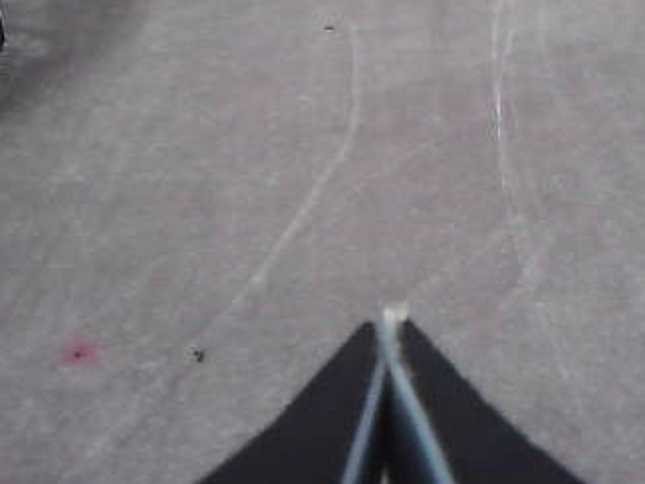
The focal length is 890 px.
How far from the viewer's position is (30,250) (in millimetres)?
334

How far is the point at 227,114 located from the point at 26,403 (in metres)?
0.18

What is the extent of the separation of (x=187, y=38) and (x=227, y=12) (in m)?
0.04

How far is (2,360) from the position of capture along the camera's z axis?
29.2cm

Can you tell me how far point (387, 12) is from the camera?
0.51 m

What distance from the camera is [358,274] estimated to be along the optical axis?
1.068 feet

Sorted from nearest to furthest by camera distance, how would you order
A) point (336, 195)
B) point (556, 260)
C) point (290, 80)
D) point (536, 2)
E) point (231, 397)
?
point (231, 397)
point (556, 260)
point (336, 195)
point (290, 80)
point (536, 2)

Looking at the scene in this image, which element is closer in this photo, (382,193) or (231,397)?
(231,397)

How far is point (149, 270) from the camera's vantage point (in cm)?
32.6

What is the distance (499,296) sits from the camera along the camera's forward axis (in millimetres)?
317

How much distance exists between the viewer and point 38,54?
45.4 cm

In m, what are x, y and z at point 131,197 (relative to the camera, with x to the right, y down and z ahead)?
(-0.075, -0.018, 0.361)

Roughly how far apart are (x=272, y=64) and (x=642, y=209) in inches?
7.79

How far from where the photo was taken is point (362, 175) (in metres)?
0.38

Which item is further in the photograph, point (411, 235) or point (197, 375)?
point (411, 235)

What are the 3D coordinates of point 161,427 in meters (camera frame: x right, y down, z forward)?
(-0.046, 0.054, 0.271)

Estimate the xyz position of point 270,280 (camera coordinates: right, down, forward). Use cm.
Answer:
(-1.8, 1.4, 32.2)

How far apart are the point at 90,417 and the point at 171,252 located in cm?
7.7

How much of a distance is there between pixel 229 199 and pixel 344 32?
0.17 m

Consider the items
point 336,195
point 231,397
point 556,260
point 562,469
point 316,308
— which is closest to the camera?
point 562,469

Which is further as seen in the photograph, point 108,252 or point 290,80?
point 290,80

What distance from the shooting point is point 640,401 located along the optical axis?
0.916ft

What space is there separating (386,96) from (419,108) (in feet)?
0.07
